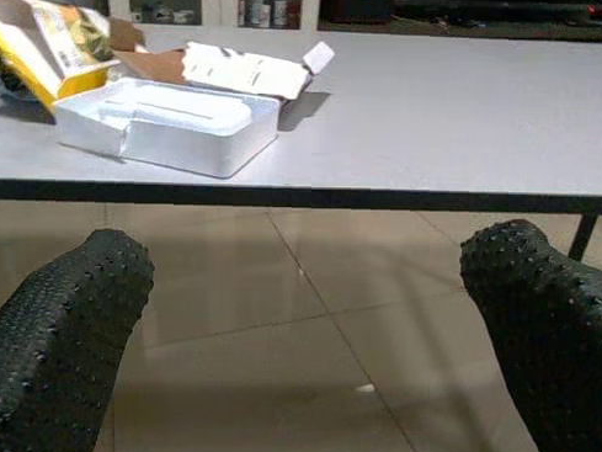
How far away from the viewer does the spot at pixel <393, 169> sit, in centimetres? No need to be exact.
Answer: 35 cm
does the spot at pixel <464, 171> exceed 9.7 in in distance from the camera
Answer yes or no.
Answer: Yes
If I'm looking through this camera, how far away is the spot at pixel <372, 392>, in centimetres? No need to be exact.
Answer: 106 cm
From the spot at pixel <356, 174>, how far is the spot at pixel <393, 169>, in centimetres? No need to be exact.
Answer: 3 cm
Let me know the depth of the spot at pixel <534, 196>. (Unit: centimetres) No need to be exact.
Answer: 33 cm
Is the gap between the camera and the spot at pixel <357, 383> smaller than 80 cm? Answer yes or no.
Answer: No
